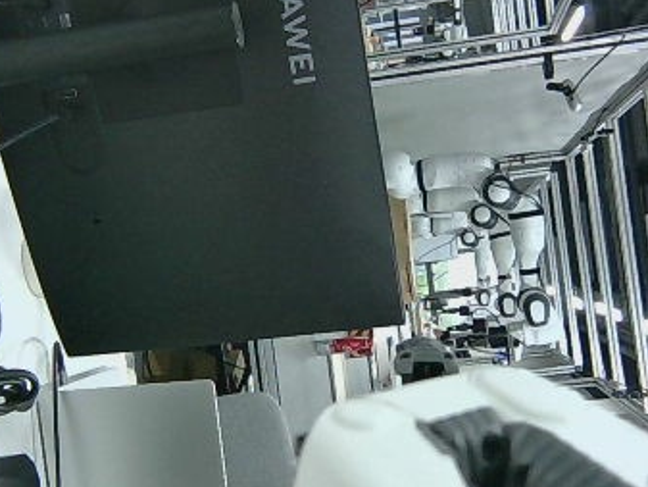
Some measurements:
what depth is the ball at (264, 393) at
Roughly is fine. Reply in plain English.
I can't spot any ball.
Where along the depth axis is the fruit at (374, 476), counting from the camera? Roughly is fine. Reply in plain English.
I'd need a view that shows the fruit, and this one doesn't.
Where in the image can you see the monitor?
(114, 64)
dist the spot at (37, 158) to the spot at (35, 247)? Roughly is fine. Reply in plain English.
Approximately 0.08 m.
